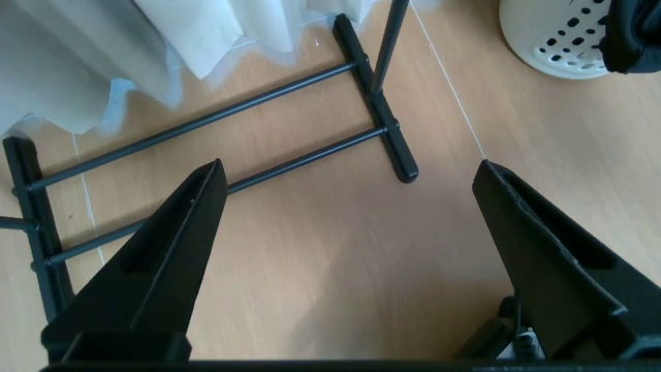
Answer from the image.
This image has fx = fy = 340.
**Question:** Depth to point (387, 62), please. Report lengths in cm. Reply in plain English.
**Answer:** Point (387, 62) sits 59.8 cm from the camera.

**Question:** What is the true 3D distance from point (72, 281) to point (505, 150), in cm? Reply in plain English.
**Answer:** The direct distance between point (72, 281) and point (505, 150) works out to 96.2 cm.

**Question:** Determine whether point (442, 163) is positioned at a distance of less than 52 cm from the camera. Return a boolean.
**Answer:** False

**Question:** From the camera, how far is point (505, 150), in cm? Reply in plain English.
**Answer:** Measured from the camera, point (505, 150) is 72.8 cm away.

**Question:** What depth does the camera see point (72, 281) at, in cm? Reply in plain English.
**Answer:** The estimated depth of point (72, 281) from the camera is 69.7 cm.

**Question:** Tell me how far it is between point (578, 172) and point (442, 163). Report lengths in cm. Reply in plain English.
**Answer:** The vector from point (578, 172) to point (442, 163) has a length of 29.2 cm.

